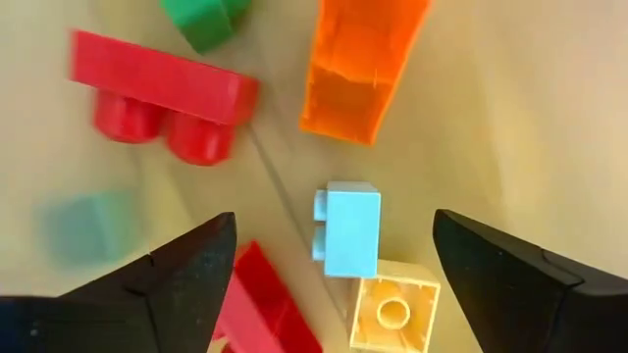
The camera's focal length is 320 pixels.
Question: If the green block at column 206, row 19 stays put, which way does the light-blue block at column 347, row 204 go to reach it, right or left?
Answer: Left

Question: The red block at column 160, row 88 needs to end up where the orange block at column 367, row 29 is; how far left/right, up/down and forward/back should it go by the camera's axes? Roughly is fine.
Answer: Right: 0.07 m / up: 0.02 m / back: 0.01 m

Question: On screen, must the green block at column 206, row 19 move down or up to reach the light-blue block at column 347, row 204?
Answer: Down

